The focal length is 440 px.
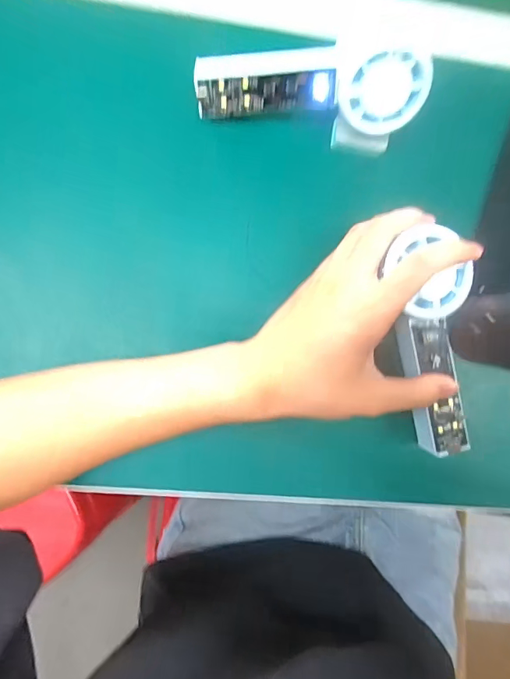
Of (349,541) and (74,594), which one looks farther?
(74,594)

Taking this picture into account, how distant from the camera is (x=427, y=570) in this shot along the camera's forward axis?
0.484m

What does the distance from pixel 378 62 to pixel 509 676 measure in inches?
44.75

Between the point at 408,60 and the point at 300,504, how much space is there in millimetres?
424

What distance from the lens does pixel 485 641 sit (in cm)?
93.4

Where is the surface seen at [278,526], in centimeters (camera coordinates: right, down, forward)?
(2.6, 20.3, 48.0)

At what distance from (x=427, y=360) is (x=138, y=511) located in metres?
1.036

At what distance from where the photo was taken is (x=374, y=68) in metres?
0.277

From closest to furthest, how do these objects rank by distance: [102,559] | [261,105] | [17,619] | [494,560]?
[17,619] → [261,105] → [494,560] → [102,559]

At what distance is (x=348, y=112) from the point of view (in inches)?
11.71

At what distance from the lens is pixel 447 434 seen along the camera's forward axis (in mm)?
302

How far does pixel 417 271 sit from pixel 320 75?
14.7cm

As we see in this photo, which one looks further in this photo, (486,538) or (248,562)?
(486,538)

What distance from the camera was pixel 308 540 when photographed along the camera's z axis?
46.9 cm

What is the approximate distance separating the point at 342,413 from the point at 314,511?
26.6cm

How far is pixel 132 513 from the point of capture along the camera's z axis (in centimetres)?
113.4

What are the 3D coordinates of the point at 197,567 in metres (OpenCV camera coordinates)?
(-0.057, 0.227, 0.440)

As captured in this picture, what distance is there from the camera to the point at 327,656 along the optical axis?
329 mm

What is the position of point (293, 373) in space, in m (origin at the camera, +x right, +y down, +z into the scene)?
(0.023, 0.020, 0.267)

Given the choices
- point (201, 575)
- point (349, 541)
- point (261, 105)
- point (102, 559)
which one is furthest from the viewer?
point (102, 559)

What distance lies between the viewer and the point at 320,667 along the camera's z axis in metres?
0.313

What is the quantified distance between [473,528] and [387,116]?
1035 millimetres

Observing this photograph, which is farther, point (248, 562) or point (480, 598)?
point (480, 598)
